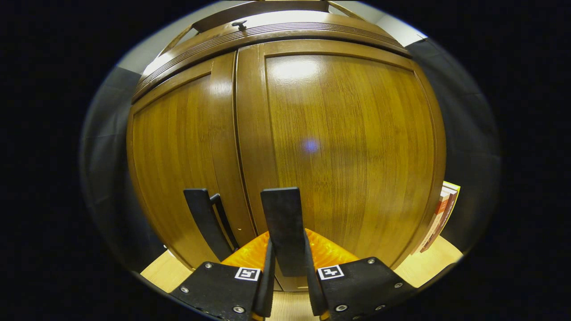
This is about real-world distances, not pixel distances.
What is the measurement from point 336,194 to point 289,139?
0.268 feet

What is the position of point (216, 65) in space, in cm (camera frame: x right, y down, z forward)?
(-8.2, -13.2, 11.2)

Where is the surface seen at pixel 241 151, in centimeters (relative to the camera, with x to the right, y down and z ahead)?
(-4.2, -1.3, 12.9)

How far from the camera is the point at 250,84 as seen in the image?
0.386 feet

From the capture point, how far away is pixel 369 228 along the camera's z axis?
149 mm

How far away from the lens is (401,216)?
14.4 cm

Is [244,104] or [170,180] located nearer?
[244,104]

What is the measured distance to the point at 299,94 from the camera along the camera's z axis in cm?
12.5

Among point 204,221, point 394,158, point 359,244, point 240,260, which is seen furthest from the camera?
point 359,244

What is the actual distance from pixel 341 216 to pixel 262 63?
0.702ft

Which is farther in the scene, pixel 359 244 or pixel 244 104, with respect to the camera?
pixel 359 244

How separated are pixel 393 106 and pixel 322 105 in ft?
0.301

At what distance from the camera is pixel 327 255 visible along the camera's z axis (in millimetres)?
86

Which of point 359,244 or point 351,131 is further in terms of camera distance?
point 359,244

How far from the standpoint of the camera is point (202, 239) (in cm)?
16.2

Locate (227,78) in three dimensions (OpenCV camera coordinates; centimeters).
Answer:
(-6.2, -10.3, 11.5)

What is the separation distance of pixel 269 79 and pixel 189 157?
0.133m

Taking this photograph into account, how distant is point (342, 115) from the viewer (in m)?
0.127

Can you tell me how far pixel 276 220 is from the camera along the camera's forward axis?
10.7 centimetres

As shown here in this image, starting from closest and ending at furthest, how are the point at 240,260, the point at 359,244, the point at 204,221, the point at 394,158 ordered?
1. the point at 240,260
2. the point at 204,221
3. the point at 394,158
4. the point at 359,244

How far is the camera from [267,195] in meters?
0.104

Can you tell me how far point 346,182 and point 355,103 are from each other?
3.75 inches

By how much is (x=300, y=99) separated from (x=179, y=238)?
31.2 cm
